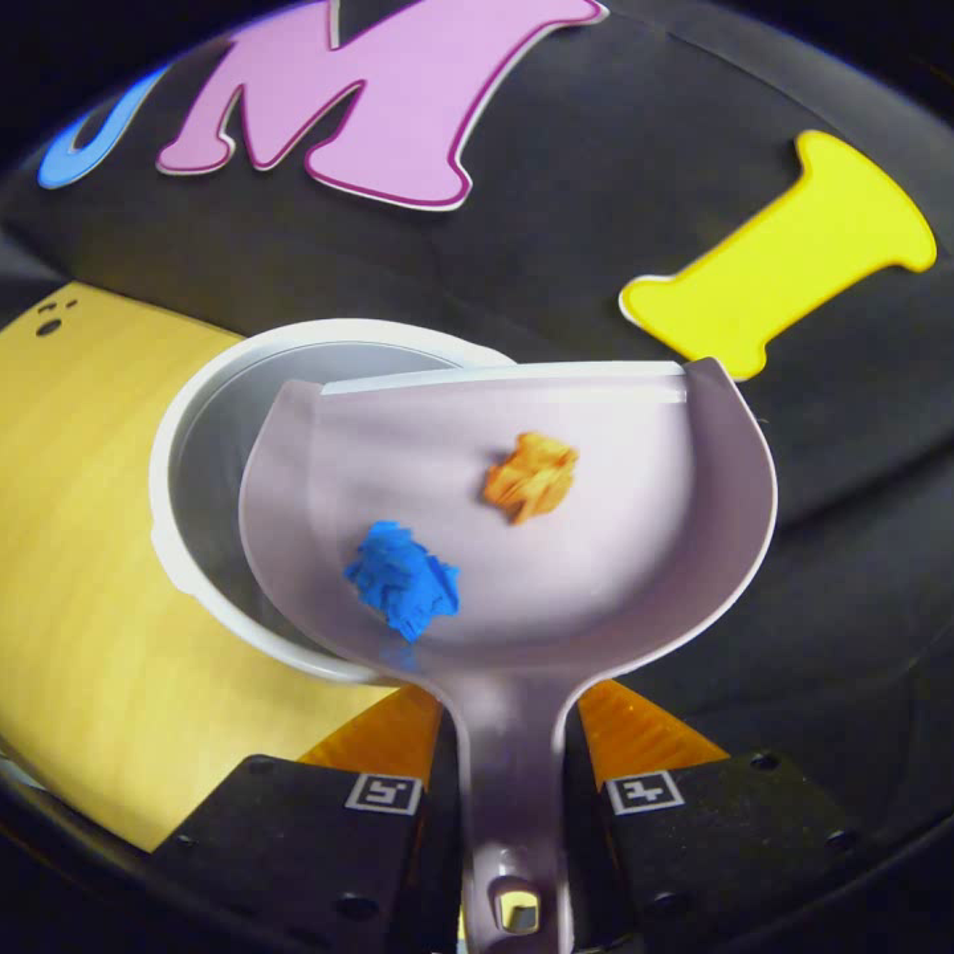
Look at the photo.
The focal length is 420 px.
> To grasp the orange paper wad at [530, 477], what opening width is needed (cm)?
3.1 cm
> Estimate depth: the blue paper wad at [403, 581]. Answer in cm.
15.7 cm
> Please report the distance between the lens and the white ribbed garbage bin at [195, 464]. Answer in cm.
17.9 cm
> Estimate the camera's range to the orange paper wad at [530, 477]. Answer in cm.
17.4 cm
